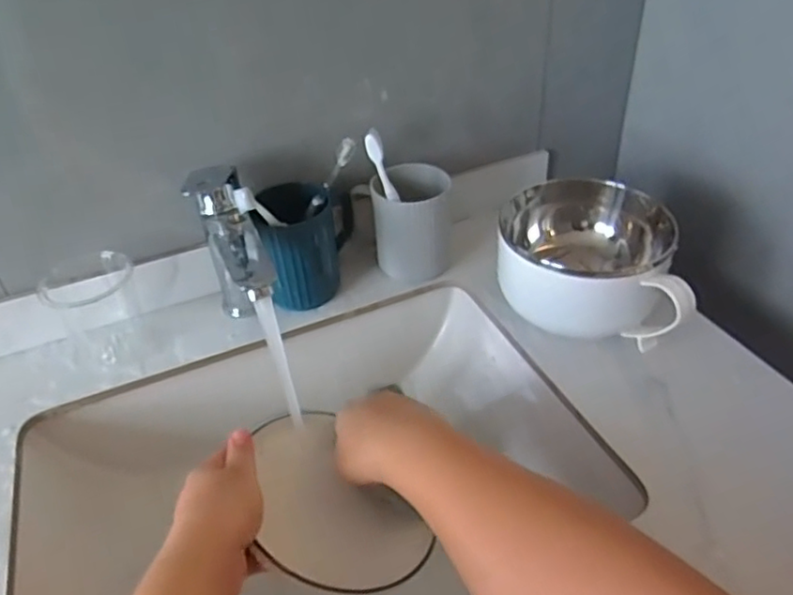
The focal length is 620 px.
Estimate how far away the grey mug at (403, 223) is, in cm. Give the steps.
Endpoints: (408, 163), (408, 284)
True span ≈ 12.9 cm
Apparent span = 284 − 163 = 121 px
Depth = focal length × true span / apparent span = 620 × 12.9 / 121 = 66.1 cm
